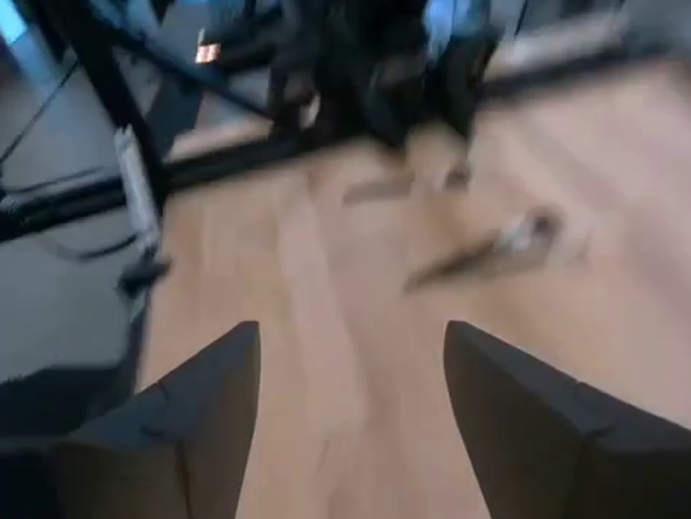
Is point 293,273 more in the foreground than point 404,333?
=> No
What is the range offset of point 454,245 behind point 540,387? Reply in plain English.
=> From the viewpoint, point 454,245 is farther than point 540,387 by approximately 403 mm.
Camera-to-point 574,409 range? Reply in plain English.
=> From the viewpoint of this photo, point 574,409 is 69 mm away.
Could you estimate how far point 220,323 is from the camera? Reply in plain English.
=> Point 220,323 has a depth from the camera of 455 mm.
